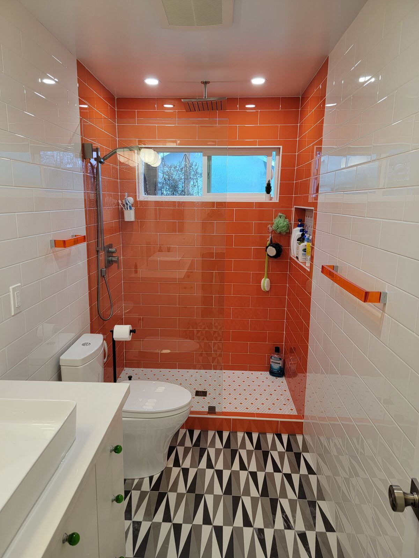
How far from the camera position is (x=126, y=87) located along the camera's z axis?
9.36 feet

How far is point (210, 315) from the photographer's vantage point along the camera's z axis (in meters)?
2.78

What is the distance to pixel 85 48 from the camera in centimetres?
214

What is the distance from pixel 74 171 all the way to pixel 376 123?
177cm

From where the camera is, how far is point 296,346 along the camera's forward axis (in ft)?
9.73

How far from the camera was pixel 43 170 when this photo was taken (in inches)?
75.7

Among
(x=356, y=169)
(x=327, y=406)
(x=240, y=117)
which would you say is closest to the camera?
(x=356, y=169)

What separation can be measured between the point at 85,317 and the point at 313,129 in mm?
2121

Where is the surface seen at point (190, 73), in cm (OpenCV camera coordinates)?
(-14, -146, 256)

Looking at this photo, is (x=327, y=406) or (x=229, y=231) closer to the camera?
(x=327, y=406)

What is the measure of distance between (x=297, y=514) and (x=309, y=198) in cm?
203

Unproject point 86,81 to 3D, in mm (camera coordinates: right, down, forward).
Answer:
(-844, -1355, 2470)

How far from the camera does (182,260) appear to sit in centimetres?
267

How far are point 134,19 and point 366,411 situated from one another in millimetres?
2138

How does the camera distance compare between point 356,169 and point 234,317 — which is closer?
point 356,169

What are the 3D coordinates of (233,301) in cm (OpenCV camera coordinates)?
(23, 22, 349)

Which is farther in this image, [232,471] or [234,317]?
[234,317]

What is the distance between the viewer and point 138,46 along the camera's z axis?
2.12m

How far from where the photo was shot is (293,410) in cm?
286

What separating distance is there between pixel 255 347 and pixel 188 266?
51.4 inches

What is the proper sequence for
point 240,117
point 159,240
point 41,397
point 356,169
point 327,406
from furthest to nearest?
point 240,117 → point 159,240 → point 327,406 → point 356,169 → point 41,397

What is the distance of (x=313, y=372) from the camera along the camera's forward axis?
241 centimetres

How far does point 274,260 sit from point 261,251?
149 millimetres
